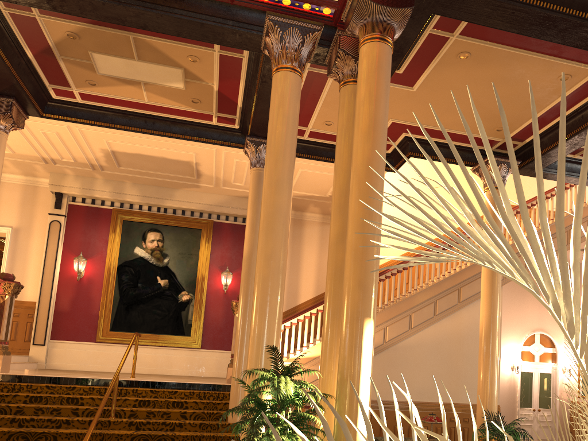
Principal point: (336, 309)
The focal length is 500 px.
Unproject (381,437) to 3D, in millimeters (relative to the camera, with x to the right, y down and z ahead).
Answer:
(818, 2097, 8156)

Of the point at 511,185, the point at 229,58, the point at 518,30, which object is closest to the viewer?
the point at 518,30

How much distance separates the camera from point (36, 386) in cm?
841

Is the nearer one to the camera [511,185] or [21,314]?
[21,314]

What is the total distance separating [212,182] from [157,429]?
21.8 ft

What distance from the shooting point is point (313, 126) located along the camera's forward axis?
8.92 metres

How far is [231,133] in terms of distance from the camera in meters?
9.19

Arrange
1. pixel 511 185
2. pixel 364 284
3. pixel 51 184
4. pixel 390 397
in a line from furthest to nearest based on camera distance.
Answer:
pixel 511 185 > pixel 51 184 > pixel 390 397 > pixel 364 284

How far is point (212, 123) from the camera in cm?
897

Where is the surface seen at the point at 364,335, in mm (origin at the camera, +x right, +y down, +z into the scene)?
(309, 248, 4832)

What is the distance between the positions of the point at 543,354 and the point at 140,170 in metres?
13.0

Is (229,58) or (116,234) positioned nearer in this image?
(229,58)

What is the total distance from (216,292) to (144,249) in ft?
7.02

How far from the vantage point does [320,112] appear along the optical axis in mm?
8422

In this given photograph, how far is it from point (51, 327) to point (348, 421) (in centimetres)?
1037

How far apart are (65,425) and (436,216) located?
11.5m

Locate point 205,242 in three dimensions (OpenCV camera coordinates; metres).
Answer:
(-3.44, -1.80, 13.31)

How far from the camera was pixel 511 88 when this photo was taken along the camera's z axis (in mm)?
7410

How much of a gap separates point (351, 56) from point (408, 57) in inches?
51.4

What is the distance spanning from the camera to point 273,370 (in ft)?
16.1

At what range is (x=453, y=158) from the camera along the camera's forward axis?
9.41 m

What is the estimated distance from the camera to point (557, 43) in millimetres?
5896

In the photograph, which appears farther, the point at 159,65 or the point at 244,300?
the point at 244,300
